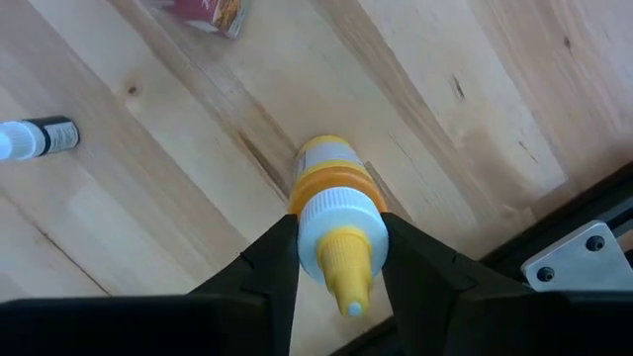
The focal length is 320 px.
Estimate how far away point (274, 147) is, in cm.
18.1
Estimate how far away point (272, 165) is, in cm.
18.3
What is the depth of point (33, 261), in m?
0.197
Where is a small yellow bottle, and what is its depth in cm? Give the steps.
Position in the image: (337, 202)
Edges: (298, 235), (380, 217)
Apparent span = sqrt((380 - 298)^2 + (235 - 217)^2) = 84 px
Physical span: about 2.4 cm
Distance from the camera = focal length * physical span / apparent span = 320 * 2.4 / 84 = 9.1 cm
